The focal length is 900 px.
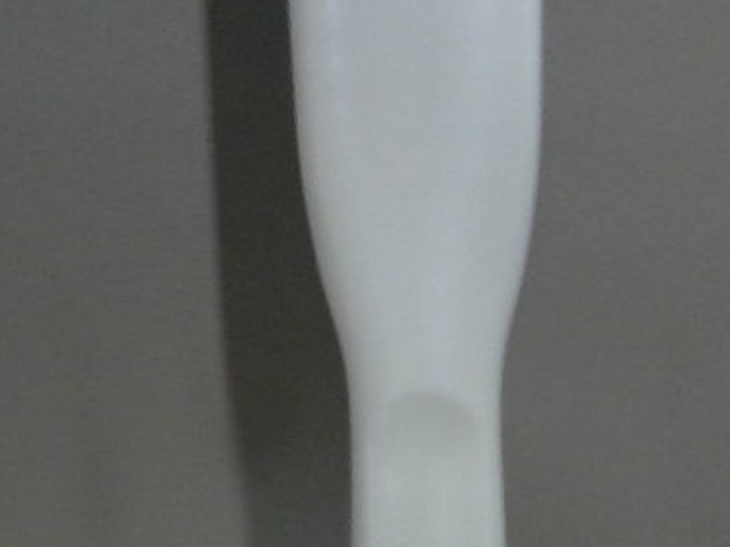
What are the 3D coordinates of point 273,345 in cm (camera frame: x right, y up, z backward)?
(-2.2, -1.7, -21.3)

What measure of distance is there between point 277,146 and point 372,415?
90 millimetres

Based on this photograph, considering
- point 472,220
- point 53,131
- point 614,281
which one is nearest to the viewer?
point 472,220

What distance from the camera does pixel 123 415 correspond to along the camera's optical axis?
210 mm

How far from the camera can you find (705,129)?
0.739 ft

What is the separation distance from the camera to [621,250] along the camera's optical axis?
0.737 feet

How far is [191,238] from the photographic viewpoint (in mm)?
209

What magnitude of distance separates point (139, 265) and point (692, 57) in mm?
142

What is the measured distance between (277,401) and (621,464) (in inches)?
3.52

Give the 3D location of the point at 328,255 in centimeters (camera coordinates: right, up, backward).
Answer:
(-0.6, 0.3, -14.5)

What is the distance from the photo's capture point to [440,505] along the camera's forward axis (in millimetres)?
135

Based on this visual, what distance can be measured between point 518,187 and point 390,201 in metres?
0.022

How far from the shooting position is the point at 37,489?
0.687ft

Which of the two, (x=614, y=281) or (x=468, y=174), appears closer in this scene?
(x=468, y=174)

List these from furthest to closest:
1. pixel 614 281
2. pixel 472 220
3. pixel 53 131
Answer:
pixel 614 281 > pixel 53 131 > pixel 472 220

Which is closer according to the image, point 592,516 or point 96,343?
point 96,343

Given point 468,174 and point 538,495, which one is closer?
point 468,174

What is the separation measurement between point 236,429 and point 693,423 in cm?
11.6

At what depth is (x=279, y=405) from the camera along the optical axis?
21.5 cm

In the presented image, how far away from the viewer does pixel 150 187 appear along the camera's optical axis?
207 millimetres

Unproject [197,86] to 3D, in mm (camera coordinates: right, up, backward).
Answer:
(-38, 43, -207)

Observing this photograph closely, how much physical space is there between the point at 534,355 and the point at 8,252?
127mm

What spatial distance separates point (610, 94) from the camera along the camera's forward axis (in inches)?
8.71
